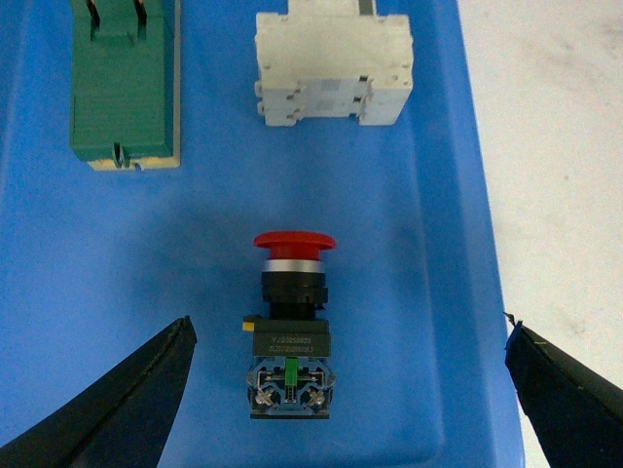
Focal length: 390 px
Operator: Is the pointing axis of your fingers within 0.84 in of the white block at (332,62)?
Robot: No.
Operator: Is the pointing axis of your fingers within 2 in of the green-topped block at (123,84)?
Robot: No.
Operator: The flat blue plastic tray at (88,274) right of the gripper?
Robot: No.
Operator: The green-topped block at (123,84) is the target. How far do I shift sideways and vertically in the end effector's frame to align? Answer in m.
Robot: 0.094 m to the left, 0.043 m up.
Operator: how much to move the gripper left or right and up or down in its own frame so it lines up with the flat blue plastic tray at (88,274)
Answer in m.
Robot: 0.116 m to the left, 0.038 m down.
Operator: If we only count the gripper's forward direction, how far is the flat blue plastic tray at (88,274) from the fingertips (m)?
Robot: About 0.076 m.
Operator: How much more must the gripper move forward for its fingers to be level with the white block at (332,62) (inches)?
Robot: About 4.6 in.
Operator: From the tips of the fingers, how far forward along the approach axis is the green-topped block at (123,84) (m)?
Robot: About 0.110 m.
